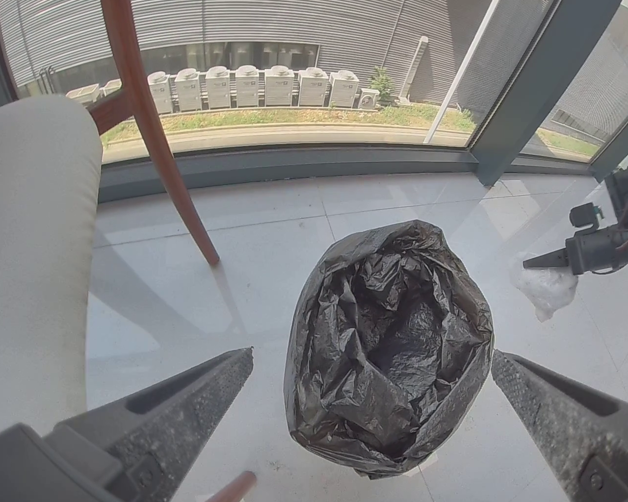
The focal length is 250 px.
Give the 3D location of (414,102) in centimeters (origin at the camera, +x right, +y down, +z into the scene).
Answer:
(29.8, -46.0, 66.6)

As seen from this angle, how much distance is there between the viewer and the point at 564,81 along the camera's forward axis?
42.0 cm

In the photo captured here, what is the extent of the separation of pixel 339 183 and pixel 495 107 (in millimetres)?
644

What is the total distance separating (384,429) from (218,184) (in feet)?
2.156

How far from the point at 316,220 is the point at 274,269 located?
0.170m

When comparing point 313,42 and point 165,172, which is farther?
point 313,42

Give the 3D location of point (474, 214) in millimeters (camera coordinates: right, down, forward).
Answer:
(527, -115, 728)

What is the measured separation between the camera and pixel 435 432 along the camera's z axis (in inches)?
7.83

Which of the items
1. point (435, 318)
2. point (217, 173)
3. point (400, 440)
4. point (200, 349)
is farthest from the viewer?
point (217, 173)

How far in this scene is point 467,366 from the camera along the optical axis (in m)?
0.234

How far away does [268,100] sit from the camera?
60.6 cm

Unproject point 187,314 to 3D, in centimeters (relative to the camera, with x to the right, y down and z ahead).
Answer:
(-25.7, 12.9, 49.5)

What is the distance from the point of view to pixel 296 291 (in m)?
0.546

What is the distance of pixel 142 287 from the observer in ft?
1.675

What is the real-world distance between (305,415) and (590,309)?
1034mm

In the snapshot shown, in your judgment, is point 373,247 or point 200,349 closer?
point 373,247

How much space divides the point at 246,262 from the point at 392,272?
1.172ft

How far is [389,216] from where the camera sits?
2.246ft

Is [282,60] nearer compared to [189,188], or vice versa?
[282,60]

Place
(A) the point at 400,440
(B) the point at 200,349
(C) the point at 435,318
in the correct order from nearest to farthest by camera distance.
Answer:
(A) the point at 400,440, (C) the point at 435,318, (B) the point at 200,349

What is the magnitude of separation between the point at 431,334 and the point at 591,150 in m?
2.009

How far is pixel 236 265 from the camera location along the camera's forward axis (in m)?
0.562

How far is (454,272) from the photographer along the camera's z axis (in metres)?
0.296
